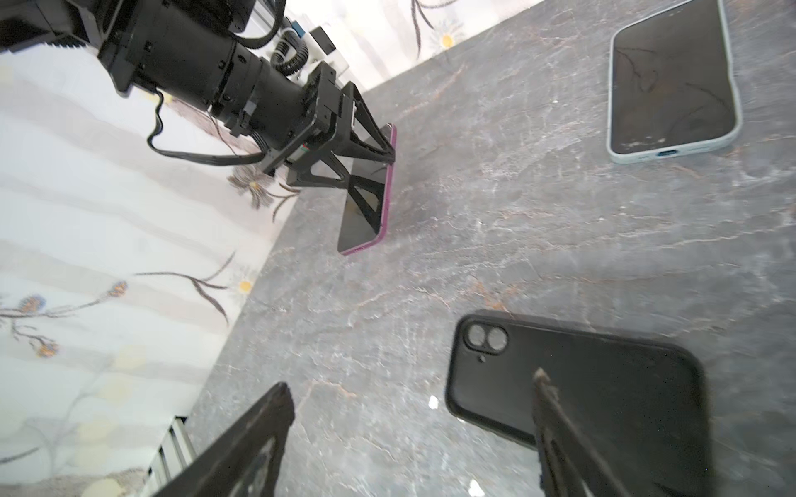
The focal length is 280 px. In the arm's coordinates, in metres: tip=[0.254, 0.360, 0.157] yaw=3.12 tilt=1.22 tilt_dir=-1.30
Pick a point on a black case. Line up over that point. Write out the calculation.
Black case: at (572, 387)
Where the gripper would land: (544, 431)
Gap right in the picture ≈ 0.025 m
Gap up in the picture ≈ 0.021 m
Picture right, in the arm's axes = (cos(yaw), sin(yaw)) = (cos(3.12), sin(3.12)) = (-1.000, 0.022)
Picture up, in the arm's axes = (-sin(yaw), cos(yaw)) = (-0.022, -1.000)
Move = gap right * picture right + gap up * picture up = 0.025 * (-1.000, 0.022) + 0.021 * (-0.022, -1.000) = (-0.025, -0.020) m
Goal = tip + move = (0.254, 0.360) + (-0.025, -0.020) = (0.229, 0.340) m
Distance to move = sqrt((-0.025)^2 + (-0.020)^2) = 0.032 m
Lined up before the move (within 0.02 m)? 0.032 >= 0.02, so no
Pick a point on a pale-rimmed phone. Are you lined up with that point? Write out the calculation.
Pale-rimmed phone: at (672, 82)
Where the gripper would land: (544, 431)
Gap right in the picture ≈ 0.167 m
Gap up in the picture ≈ 0.210 m
Picture right, in the arm's axes = (cos(yaw), sin(yaw)) = (cos(3.12), sin(3.12)) = (-1.000, 0.022)
Picture up, in the arm's axes = (-sin(yaw), cos(yaw)) = (-0.022, -1.000)
Move = gap right * picture right + gap up * picture up = 0.167 * (-1.000, 0.022) + 0.210 * (-0.022, -1.000) = (-0.172, -0.206) m
Goal = tip + move = (0.254, 0.360) + (-0.172, -0.206) = (0.082, 0.154) m
Distance to move = sqrt((-0.172)^2 + (-0.206)^2) = 0.268 m
Lined up (within 0.02 m)? 0.268 >= 0.02, so no
